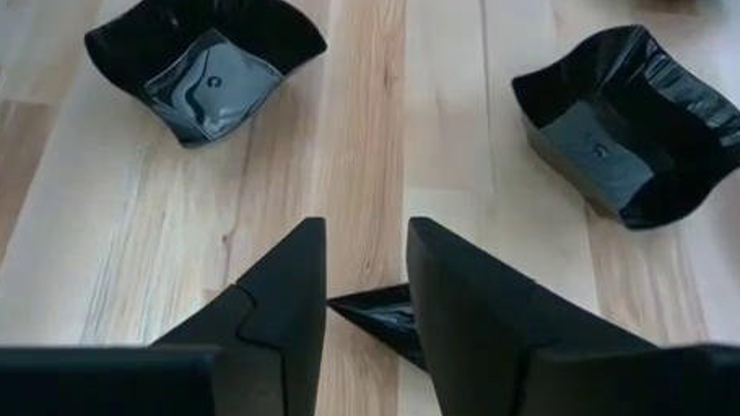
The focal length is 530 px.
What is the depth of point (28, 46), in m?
0.28
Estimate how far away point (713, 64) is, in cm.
29.0
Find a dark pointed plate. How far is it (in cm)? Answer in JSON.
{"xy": [638, 132], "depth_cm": 26.4}
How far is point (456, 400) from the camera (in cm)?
8.0
